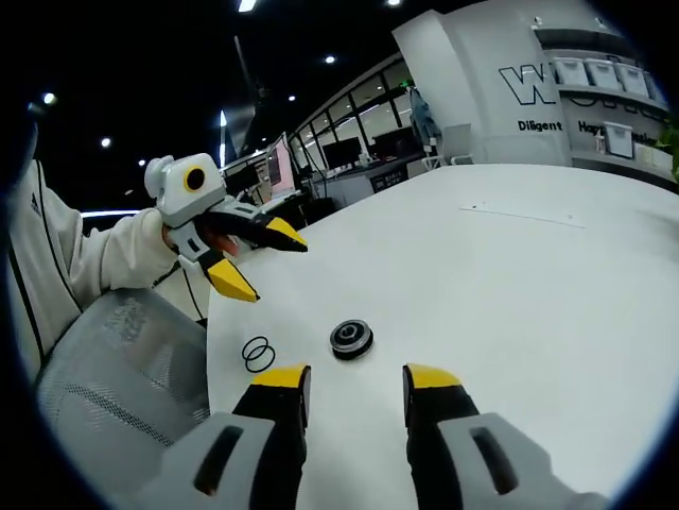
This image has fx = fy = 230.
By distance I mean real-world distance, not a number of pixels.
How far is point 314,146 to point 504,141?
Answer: around 501.2 centimetres
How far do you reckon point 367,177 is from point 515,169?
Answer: around 163.8 centimetres
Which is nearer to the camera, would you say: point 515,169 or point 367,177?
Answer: point 515,169
